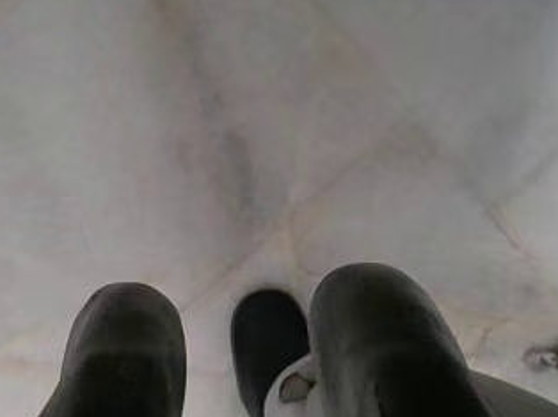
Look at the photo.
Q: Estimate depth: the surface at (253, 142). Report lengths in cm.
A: approximately 64.4 centimetres
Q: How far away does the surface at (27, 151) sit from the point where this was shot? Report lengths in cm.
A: approximately 62.8 centimetres
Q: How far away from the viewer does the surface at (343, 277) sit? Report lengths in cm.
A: approximately 11.0 centimetres
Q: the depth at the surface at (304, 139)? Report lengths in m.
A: approximately 0.648 metres
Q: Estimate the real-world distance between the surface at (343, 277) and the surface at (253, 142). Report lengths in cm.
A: approximately 54.0 centimetres
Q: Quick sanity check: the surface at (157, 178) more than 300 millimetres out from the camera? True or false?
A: true
